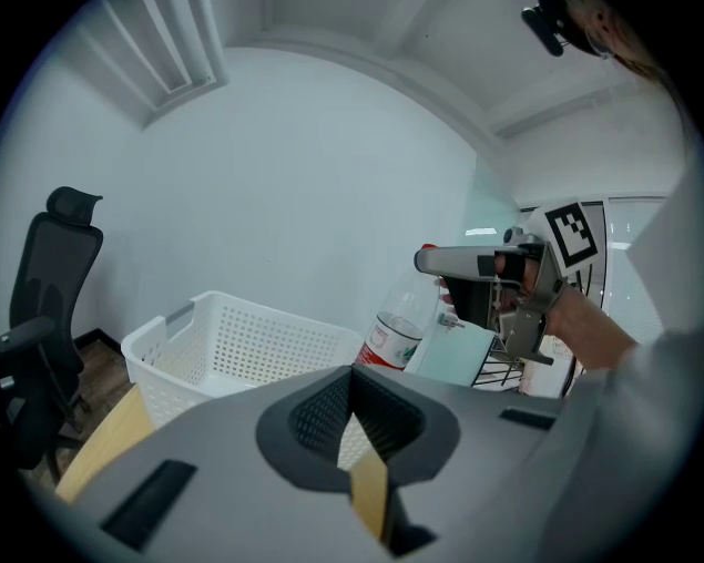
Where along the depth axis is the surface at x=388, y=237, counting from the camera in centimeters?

95.9

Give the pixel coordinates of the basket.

x=207, y=341

